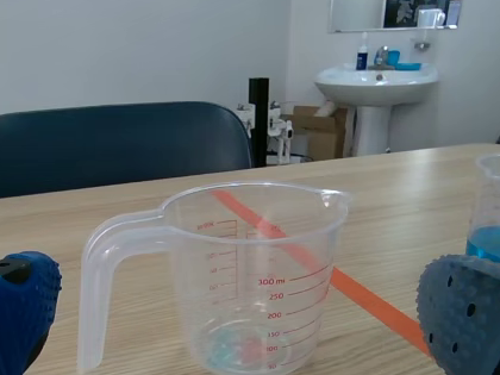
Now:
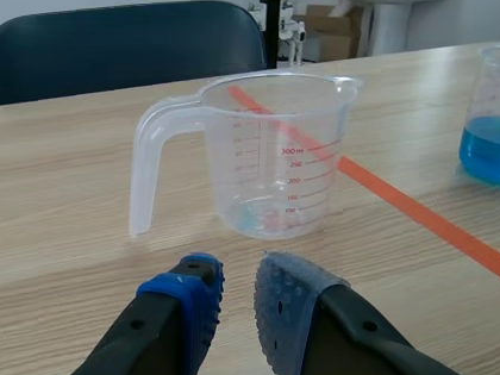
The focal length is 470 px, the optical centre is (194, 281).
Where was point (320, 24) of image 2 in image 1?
[307, 122]
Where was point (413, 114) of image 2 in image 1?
[406, 219]
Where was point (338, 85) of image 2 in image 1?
[326, 199]
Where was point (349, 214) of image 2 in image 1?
[344, 343]
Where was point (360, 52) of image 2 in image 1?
[346, 148]
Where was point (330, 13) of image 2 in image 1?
[316, 113]
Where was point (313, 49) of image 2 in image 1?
[301, 144]
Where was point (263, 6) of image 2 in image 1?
[252, 106]
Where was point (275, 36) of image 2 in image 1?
[264, 133]
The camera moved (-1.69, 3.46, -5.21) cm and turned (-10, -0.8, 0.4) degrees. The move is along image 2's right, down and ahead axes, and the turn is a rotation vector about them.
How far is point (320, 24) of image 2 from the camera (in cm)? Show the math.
Match in image 1: (307, 122)
Lens distortion: small
With the camera's turn undone = (307, 122) rotated by (10, 0.8, -0.4) degrees = (322, 22)
Shift in x = 322 - 320 = 2 px, too small to triangulate
Depth ≈ 236.7 cm
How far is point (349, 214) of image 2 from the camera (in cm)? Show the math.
Match in image 1: (344, 343)
Lens distortion: small
With the camera's turn undone = (344, 343) rotated by (10, 0.8, -0.4) degrees = (350, 260)
Shift in y = 260 - 214 = 46 px
Pixels from centre = 260 - 281 = -21 px
Depth = (focal length · move down - pixels from centre · move ahead) / shift = (470 · 3.46 - (-21) · (-5.21)) / 46 = (1626.2 - 109.41) / 46 = 1516.79 / 46 = 33.0 cm
